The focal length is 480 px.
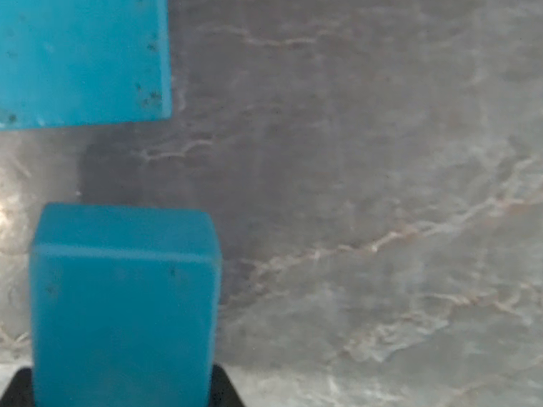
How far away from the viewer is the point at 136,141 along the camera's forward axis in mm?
89

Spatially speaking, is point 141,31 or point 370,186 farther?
point 370,186

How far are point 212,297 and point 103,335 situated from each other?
18 mm

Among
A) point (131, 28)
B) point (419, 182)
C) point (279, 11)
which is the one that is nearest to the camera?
point (131, 28)

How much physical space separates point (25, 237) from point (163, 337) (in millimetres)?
36

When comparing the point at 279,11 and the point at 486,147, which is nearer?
the point at 279,11

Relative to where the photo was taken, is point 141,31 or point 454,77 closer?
point 141,31

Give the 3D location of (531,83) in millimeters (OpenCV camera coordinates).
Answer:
(45, -21, 106)

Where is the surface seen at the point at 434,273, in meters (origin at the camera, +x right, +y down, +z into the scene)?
(0.031, 0.012, 0.118)

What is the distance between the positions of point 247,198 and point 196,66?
2.7cm

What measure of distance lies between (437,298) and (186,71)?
2.76 inches

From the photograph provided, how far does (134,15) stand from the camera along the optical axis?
66 mm

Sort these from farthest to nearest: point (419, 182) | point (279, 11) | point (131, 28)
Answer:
point (419, 182), point (279, 11), point (131, 28)

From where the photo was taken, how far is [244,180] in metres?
0.10

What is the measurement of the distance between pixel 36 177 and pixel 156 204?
0.081 ft

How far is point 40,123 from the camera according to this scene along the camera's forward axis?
0.07m

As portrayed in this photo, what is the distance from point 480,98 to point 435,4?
0.064 ft

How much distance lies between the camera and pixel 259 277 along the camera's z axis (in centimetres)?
10.8

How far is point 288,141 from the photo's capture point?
9.8 centimetres

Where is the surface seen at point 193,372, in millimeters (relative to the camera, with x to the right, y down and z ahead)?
(-13, 25, 82)

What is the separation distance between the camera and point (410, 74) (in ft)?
0.32

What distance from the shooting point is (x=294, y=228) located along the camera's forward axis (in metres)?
0.11

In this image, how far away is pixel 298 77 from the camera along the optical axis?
9.3cm
